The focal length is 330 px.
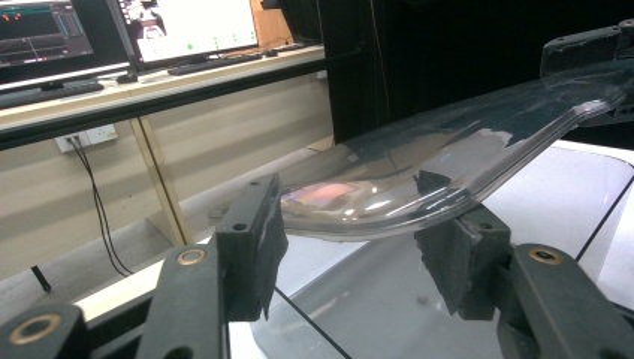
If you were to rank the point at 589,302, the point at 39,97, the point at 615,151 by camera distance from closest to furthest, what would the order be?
the point at 589,302 < the point at 615,151 < the point at 39,97

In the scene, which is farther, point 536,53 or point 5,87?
point 5,87

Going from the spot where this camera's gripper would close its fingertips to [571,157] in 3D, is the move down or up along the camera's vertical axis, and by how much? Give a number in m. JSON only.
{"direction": "up", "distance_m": 0.036}

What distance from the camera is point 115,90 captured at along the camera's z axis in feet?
3.892

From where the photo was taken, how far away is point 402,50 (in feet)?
4.466

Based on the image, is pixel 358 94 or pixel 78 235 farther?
pixel 358 94

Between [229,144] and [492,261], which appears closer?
[492,261]

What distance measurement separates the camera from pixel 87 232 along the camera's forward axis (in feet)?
3.853

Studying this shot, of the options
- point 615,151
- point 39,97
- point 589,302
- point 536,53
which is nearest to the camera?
point 589,302

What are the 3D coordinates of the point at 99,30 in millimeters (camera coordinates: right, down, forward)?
(-893, -610, 1316)

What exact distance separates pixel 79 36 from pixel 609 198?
1.681 m

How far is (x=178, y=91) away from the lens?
3.066ft

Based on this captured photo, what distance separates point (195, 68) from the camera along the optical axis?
143.3 cm

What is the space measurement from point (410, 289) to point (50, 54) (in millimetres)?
1593

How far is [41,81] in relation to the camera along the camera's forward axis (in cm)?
125.5

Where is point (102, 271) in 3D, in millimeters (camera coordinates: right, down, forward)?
(-953, 406, 1426)

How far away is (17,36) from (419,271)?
5.268 ft

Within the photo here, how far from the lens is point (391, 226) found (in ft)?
0.296

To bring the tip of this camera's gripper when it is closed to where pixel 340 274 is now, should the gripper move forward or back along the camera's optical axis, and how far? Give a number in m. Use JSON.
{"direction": "forward", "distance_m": 0.173}

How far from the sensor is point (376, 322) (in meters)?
0.238

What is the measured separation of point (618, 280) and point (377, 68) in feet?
4.022

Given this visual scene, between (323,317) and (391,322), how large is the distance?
50 mm

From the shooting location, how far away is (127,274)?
1.380m

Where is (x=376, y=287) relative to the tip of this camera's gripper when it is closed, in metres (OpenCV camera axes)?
(0.039, 0.082, 0.154)

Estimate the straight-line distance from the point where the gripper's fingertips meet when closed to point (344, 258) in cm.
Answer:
20.2

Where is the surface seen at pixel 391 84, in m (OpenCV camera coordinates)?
(0.314, -0.409, 1.390)

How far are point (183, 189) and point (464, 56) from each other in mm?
1278
